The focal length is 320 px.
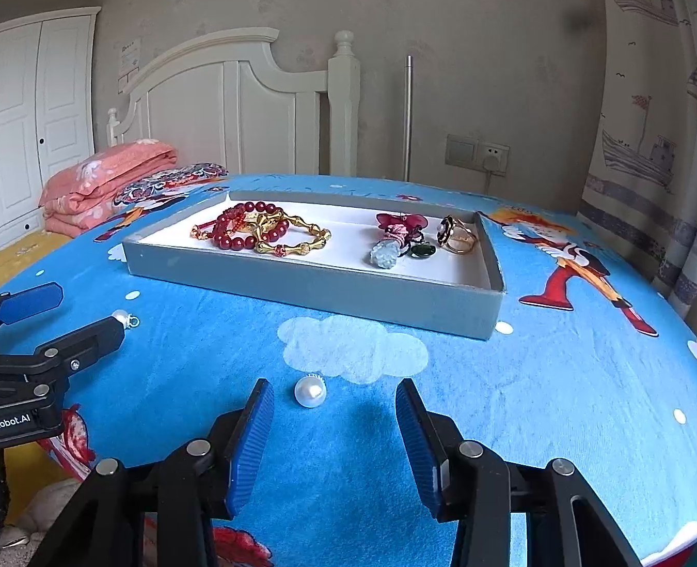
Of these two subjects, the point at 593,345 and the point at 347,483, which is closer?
the point at 347,483

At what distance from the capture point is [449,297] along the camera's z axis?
163 millimetres

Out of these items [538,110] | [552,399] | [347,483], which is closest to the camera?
[347,483]

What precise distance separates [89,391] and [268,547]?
125 mm

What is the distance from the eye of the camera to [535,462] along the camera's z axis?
9.9 cm

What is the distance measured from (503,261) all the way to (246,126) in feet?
3.298

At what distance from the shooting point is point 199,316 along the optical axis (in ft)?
0.607

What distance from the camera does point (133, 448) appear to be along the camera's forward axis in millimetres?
98

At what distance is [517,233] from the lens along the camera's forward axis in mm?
355

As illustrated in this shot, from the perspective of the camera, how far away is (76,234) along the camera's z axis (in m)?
0.856

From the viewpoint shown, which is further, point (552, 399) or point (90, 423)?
point (552, 399)

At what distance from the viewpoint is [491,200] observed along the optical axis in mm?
507

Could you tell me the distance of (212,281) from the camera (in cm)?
20.7

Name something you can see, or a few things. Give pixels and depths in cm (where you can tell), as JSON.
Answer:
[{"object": "grey tray", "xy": [311, 284], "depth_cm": 18.4}, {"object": "red bead bracelets", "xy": [243, 224]}, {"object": "gold bracelet", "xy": [295, 240]}, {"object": "ring", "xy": [459, 234]}]

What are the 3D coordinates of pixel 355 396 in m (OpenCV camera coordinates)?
(0.003, 0.050, 0.135)

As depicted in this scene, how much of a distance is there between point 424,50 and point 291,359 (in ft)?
2.963

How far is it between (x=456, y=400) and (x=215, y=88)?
1.250 m

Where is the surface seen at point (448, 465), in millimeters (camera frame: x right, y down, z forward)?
(26, 46, 69)
